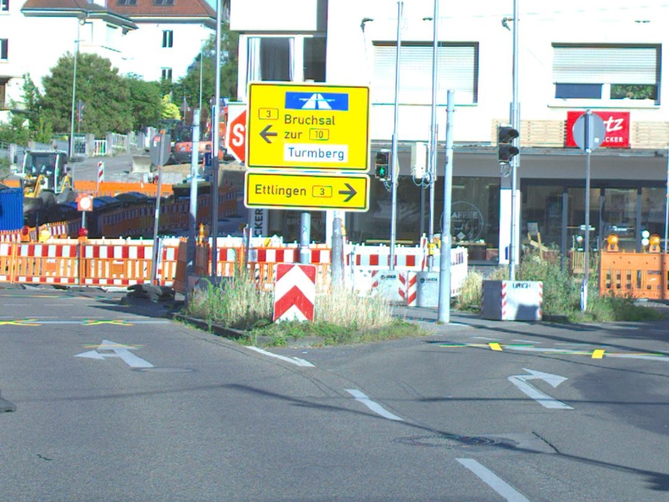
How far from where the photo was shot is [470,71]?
4944 centimetres

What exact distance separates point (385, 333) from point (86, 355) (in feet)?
15.3

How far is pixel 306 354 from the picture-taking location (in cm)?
2473

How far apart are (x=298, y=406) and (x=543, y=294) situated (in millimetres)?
15042

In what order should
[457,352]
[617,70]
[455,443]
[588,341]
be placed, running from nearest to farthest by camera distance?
[455,443]
[457,352]
[588,341]
[617,70]

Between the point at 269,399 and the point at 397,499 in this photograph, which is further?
the point at 269,399

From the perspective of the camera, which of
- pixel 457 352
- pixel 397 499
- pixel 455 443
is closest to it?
pixel 397 499

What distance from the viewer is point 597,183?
48.7 metres

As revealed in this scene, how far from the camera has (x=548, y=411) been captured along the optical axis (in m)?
17.8

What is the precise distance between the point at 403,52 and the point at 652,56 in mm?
5807

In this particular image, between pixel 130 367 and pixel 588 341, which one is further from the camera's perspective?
pixel 588 341

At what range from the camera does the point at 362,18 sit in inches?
1959

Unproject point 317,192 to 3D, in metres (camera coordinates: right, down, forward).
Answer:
(-0.24, -0.79, 29.10)

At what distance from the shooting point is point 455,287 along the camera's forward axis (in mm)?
36874

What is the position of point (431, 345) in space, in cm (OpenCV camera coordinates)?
(123, 118, 2677)

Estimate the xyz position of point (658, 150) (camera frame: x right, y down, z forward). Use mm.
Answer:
(7173, -2208, 46857)

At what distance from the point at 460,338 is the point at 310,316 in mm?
2489

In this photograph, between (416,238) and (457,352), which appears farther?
(416,238)

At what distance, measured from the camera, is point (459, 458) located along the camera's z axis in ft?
45.8

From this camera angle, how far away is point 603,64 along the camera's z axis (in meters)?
48.8

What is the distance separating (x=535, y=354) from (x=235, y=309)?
6.09 m

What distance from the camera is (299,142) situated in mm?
29148

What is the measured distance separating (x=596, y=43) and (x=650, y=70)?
4.51ft
